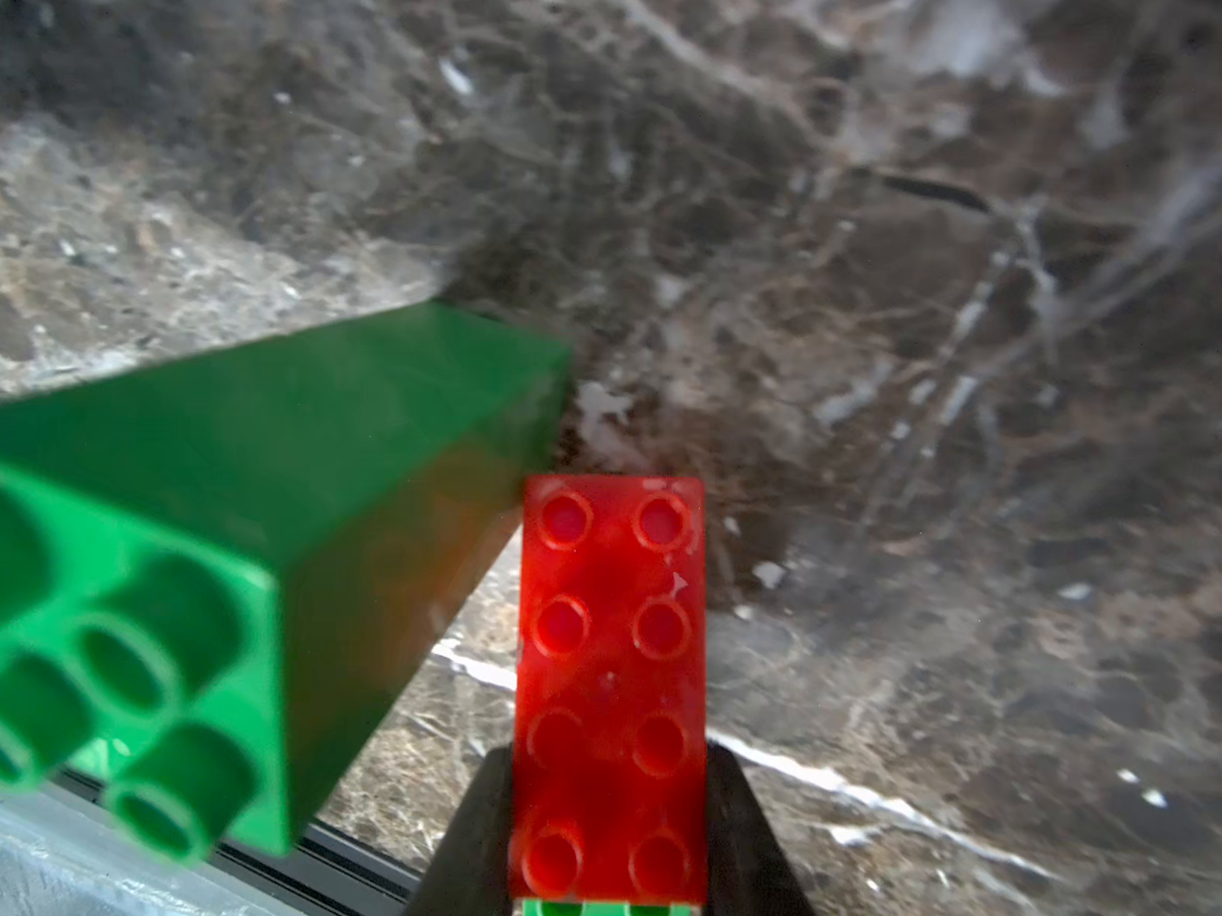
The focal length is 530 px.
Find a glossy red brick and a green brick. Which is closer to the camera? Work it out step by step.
Glossy red brick: pixel (612, 753), depth ~ 8.0 cm
Green brick: pixel (316, 465), depth ~ 5.3 cm
Compare the depths: 5.3 < 8.0
Answer: green brick
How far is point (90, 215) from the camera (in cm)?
11.4
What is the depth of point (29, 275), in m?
0.124
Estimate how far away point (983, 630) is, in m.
0.106
